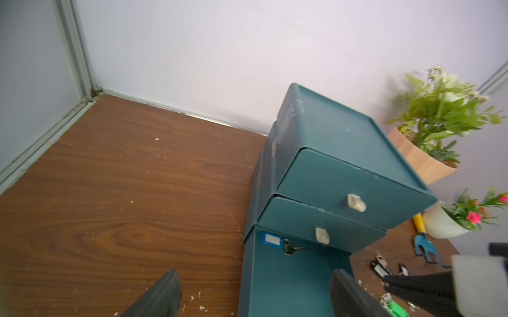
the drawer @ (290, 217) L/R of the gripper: Right
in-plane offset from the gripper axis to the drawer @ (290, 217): Right: 2.0 in; down: 3.2 in
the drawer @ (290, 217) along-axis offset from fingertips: 5.5 in
